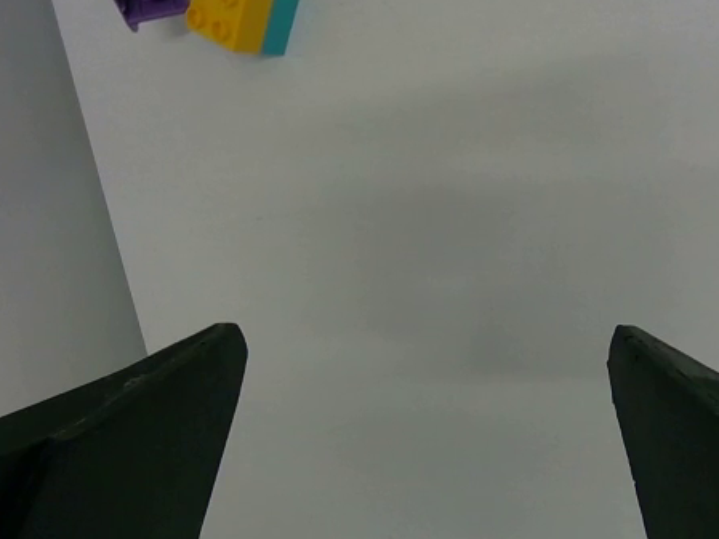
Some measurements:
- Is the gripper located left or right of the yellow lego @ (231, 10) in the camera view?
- Right
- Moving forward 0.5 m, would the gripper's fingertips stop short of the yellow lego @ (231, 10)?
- No
